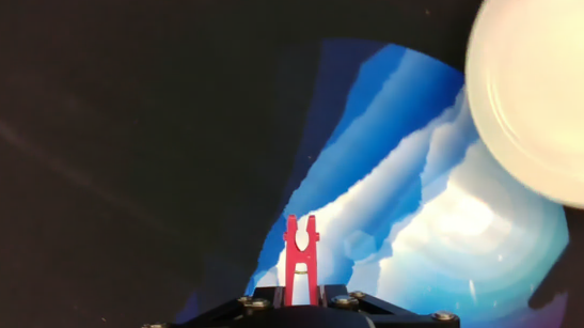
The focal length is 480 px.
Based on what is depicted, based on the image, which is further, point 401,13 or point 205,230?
point 205,230

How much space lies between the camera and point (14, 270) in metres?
0.411

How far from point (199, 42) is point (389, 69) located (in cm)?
14.9

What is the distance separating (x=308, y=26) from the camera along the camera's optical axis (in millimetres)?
372

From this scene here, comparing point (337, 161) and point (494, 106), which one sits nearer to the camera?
point (494, 106)

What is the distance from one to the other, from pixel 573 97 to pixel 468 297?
173 millimetres

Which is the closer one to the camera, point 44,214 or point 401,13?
point 401,13

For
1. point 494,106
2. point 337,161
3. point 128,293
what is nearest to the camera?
point 494,106

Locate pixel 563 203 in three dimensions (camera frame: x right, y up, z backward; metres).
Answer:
(0.208, -0.030, -0.366)

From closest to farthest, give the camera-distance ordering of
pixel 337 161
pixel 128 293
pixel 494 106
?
pixel 494 106, pixel 337 161, pixel 128 293

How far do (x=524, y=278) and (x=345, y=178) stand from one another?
16.3 centimetres

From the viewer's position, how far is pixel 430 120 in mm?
372

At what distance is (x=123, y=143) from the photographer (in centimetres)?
39.2

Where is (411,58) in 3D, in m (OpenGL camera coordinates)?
(0.091, 0.081, -0.368)

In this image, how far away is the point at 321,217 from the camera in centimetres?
38.6

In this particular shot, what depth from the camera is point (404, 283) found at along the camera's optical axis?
38.7cm

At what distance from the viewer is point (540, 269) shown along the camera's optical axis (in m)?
0.377

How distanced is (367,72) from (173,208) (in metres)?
0.190

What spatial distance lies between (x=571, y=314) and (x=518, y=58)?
0.681 ft

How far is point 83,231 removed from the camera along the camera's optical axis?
403mm

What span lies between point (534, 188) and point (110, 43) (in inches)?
13.31

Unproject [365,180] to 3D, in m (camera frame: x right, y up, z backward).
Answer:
(0.058, -0.013, -0.381)

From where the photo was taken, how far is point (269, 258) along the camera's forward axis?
39.4 centimetres
